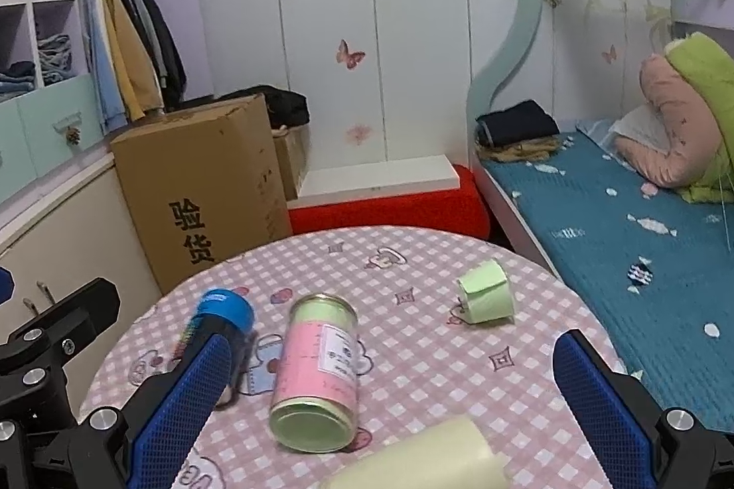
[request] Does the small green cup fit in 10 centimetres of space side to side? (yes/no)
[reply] yes
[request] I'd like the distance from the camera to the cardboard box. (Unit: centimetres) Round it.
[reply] about 110 centimetres
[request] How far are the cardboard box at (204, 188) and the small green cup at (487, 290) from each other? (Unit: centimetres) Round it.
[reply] about 97 centimetres
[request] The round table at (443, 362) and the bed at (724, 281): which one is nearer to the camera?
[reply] the round table
